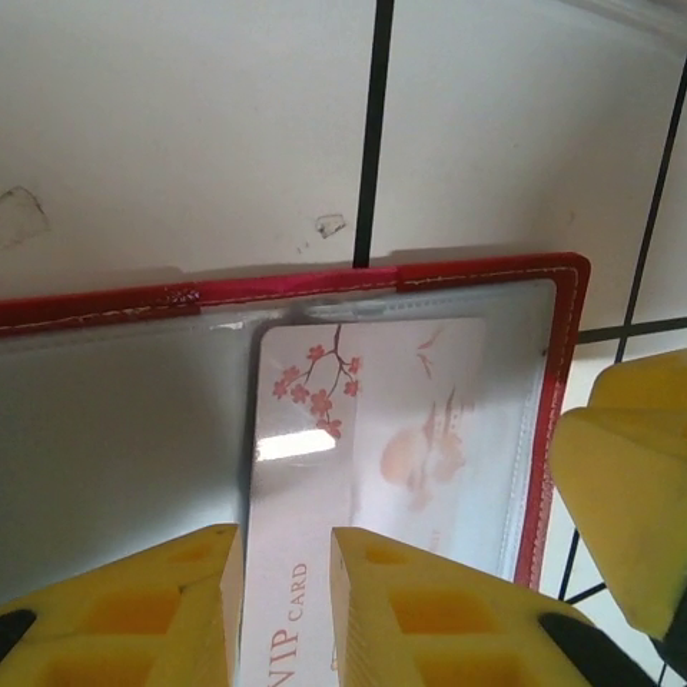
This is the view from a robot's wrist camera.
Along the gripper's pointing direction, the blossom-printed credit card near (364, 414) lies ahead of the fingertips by 0.032 metres.
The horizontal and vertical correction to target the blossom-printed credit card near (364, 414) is 0.017 metres to the right and 0.007 metres up.
